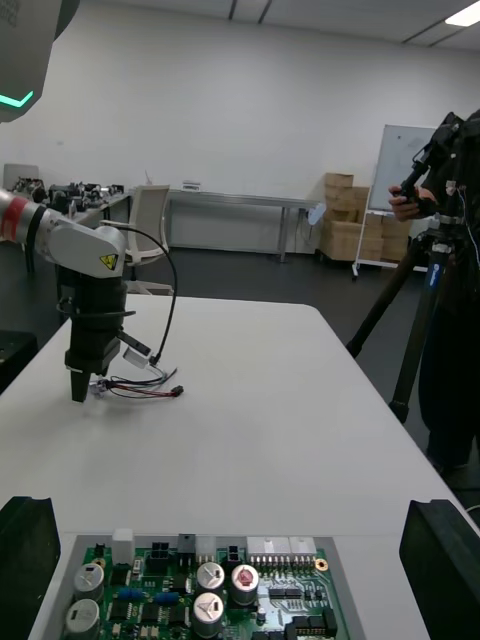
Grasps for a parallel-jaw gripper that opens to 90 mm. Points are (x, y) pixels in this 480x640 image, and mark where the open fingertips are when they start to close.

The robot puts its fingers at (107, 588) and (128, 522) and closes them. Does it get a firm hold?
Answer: Yes

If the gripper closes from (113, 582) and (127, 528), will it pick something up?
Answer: Yes

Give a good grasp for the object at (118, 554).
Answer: [[99, 538], [148, 571]]

